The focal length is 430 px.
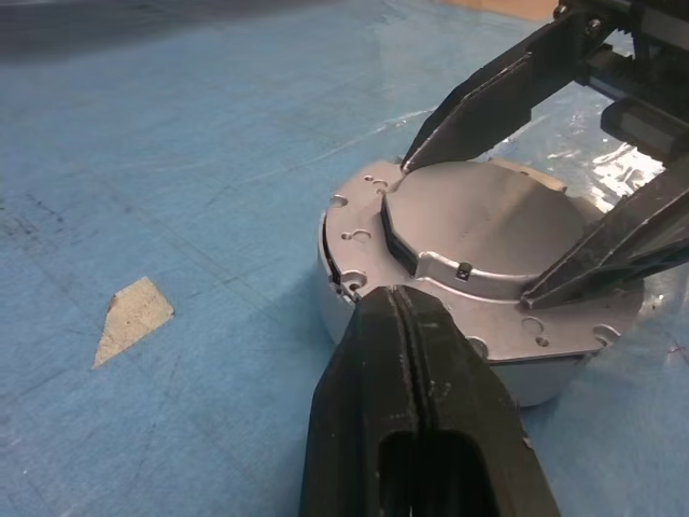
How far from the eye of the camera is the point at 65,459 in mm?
105

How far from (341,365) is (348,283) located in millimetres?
43

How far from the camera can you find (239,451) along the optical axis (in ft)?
0.353

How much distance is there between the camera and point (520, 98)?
137 mm

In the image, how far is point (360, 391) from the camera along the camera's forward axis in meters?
0.063

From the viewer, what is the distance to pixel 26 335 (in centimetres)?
13.3

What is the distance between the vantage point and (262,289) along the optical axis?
0.498 feet

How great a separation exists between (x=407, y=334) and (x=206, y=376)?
7.5 cm

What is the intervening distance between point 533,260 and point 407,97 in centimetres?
21.1

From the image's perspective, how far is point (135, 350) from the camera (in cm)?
13.0

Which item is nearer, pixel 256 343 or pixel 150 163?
pixel 256 343

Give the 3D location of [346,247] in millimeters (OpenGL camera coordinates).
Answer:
(0, 4, -121)

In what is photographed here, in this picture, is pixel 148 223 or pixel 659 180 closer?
pixel 659 180

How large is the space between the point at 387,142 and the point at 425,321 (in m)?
0.181

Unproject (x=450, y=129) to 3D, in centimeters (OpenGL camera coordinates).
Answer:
(3.3, 4.1, -13.3)

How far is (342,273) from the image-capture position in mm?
114

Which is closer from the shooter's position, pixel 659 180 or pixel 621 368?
pixel 659 180
